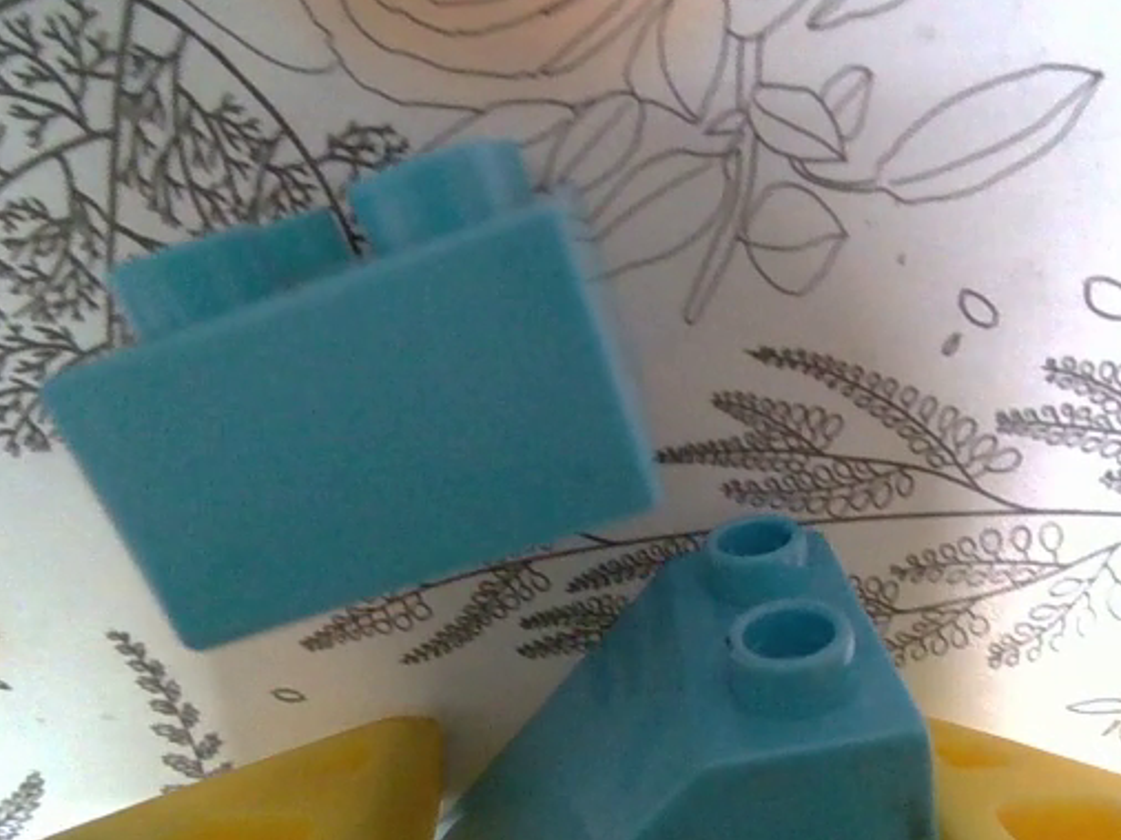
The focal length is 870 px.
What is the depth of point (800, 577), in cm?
7.8
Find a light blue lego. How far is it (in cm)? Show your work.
Position in the image: (326, 431)
Edges: (90, 485), (600, 311)
Span in the image = √((600 - 90)² + (485 - 311)²) = 539 px
Real span ≈ 3.2 cm
Depth = focal length × real span / span in the image = 870 × 3.2 / 539 = 5.2 cm
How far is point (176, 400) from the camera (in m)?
0.049
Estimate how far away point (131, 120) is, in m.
0.073
